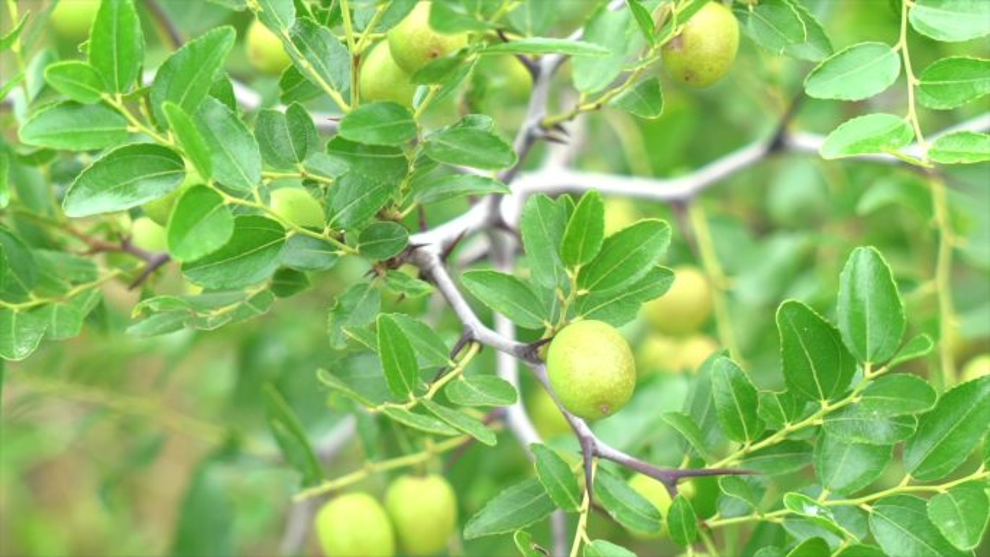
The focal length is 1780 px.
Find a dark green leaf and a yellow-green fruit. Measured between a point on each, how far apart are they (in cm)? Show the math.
Dark green leaf: at (125, 180), depth: about 44.5 cm
Yellow-green fruit: at (591, 369), depth: about 45.2 cm
Gap in the image plane: about 12.6 cm
Depth gap = 45.2 - 44.5 = 0.7 cm
Straight-line distance = sqrt(gap in the image plane^2 + depth gap^2) = sqrt(12.6^2 + 0.7^2) = 12.6 cm
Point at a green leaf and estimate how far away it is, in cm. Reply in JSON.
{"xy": [547, 47], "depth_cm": 42.5}
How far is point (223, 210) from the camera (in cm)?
43.3
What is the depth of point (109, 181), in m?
0.44
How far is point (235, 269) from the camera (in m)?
0.46
